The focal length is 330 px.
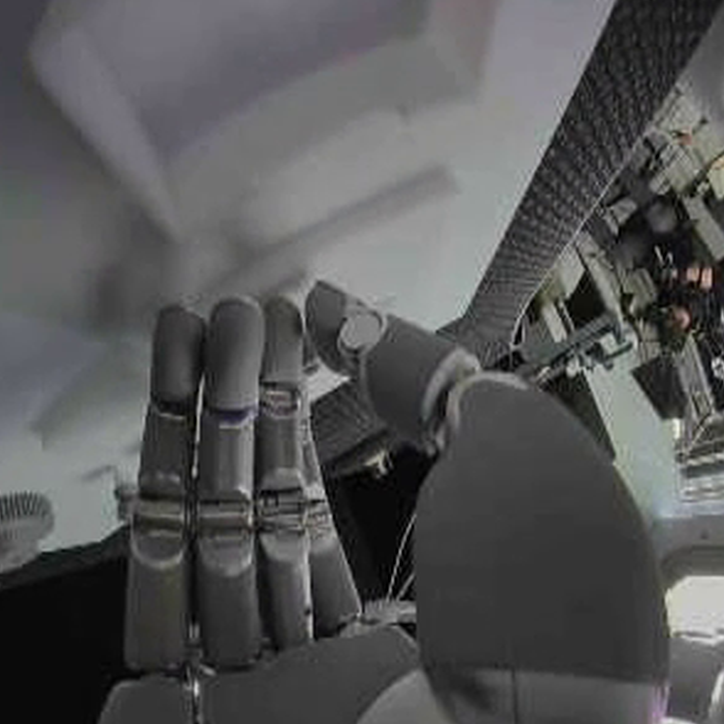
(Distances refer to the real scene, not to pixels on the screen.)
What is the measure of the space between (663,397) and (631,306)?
1.094 meters

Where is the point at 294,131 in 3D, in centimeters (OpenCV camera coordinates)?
(-1.6, -4.4, 7.3)

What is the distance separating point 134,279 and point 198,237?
2.1 cm

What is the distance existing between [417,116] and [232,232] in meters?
0.058

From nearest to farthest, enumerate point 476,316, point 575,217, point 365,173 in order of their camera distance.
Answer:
point 365,173 → point 575,217 → point 476,316

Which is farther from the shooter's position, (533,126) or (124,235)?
(533,126)

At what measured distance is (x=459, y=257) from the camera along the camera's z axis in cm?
17.7

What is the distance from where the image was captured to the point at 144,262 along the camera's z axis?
0.079 metres

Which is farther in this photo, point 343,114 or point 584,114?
point 584,114

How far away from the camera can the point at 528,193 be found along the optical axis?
0.157 m

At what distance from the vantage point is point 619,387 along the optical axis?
9.029ft

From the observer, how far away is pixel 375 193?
4.10 inches

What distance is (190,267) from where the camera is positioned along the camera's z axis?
3.57 inches

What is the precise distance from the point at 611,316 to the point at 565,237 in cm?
108.4

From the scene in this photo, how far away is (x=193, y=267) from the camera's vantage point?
9.1cm

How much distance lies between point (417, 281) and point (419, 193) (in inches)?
2.53

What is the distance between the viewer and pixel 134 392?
0.383 feet

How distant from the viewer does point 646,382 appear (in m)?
2.453

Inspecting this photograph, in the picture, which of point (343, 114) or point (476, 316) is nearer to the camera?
point (343, 114)

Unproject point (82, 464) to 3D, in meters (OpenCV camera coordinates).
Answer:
(-0.145, 0.035, 0.131)

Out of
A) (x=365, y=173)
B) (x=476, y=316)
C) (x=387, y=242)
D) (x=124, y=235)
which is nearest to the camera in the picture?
(x=124, y=235)

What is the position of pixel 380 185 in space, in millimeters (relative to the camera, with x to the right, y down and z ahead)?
(6, -46, 102)

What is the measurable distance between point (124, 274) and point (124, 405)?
0.207ft
